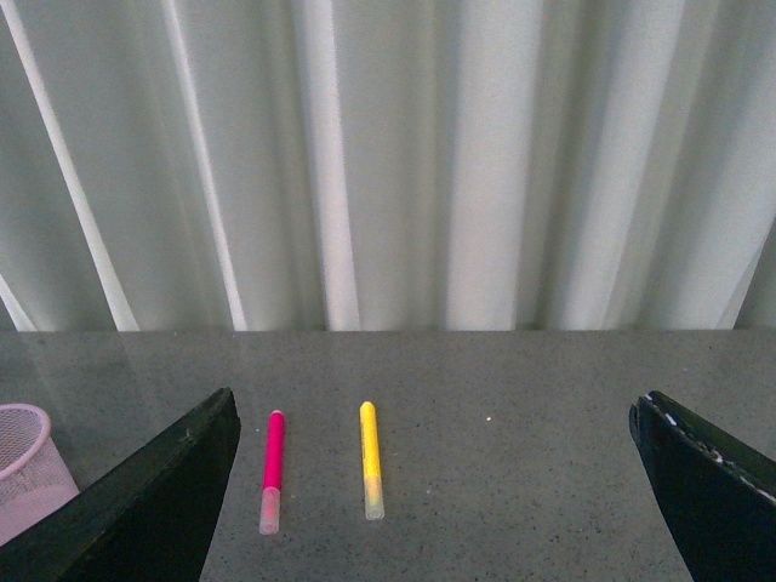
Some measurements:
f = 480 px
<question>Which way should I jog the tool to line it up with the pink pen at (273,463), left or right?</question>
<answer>left</answer>
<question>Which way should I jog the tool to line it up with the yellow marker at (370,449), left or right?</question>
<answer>left</answer>
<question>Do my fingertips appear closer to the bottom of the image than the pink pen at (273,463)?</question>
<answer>no</answer>
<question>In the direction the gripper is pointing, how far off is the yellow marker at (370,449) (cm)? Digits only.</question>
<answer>24.5</answer>
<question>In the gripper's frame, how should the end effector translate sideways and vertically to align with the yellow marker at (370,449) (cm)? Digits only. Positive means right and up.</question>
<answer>-2.6, -28.2</answer>
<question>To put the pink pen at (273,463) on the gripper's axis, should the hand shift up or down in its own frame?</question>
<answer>down</answer>
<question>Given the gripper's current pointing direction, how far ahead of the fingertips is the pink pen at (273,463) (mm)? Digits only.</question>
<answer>228</answer>
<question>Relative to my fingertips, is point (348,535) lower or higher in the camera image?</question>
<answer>lower</answer>
